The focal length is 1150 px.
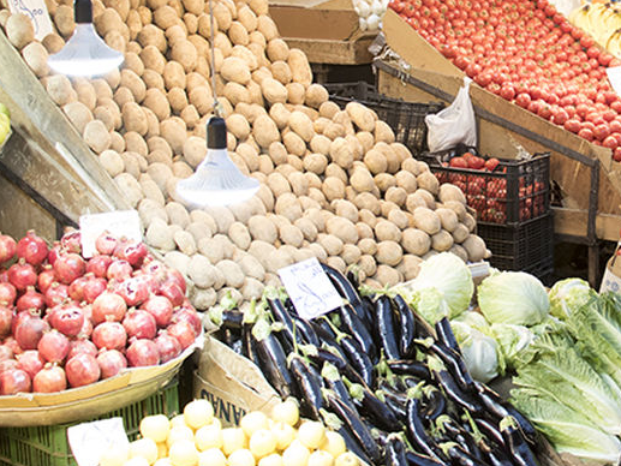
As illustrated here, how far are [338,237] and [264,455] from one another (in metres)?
1.89

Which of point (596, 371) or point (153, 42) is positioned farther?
point (153, 42)

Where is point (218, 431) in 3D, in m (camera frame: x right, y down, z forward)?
(-0.27, 0.60, 3.61)

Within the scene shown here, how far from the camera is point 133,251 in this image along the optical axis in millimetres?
4366

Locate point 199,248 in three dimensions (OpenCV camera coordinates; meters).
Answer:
(-0.45, 0.06, 4.91)

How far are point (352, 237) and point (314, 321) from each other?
1125mm

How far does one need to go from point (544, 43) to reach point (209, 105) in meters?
3.63

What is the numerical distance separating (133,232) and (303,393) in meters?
1.09

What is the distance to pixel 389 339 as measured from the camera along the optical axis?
4251 mm

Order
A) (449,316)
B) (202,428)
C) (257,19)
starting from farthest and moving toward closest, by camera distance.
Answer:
(257,19) → (449,316) → (202,428)

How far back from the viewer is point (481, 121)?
717cm

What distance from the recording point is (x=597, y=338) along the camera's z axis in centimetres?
429

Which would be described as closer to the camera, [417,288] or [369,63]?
[417,288]

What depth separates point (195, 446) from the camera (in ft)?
11.6

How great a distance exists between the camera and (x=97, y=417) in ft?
12.5

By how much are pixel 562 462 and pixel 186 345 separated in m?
1.35

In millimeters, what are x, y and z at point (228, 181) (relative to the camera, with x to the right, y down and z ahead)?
(-243, -156, 3535)

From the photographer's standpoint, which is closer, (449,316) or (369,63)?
(449,316)

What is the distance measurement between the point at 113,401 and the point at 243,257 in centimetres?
129

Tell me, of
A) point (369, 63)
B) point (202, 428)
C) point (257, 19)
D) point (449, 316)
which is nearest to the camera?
point (202, 428)

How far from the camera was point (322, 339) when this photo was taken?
4.15 metres

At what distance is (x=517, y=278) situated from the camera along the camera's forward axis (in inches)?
195

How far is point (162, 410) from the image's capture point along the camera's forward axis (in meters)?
4.10
